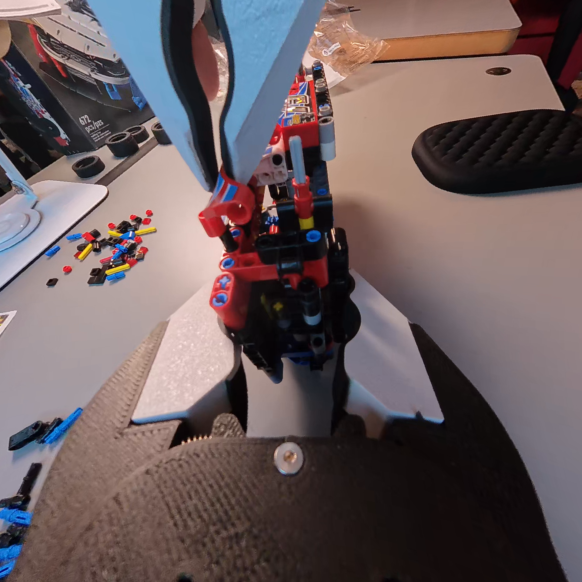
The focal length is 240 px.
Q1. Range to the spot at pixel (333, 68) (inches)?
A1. ~17.6 inches

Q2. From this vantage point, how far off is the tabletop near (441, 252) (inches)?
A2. ~8.5 inches

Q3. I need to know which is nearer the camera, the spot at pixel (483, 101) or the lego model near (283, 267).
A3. the lego model near (283, 267)

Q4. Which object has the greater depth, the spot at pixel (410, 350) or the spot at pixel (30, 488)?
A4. the spot at pixel (30, 488)

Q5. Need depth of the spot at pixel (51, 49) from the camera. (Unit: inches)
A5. ~14.0 inches

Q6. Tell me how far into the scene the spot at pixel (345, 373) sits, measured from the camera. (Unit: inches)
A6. ~2.9 inches

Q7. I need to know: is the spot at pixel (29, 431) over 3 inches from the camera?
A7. yes

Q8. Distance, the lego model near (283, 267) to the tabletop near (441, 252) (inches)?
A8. ~7.7 inches

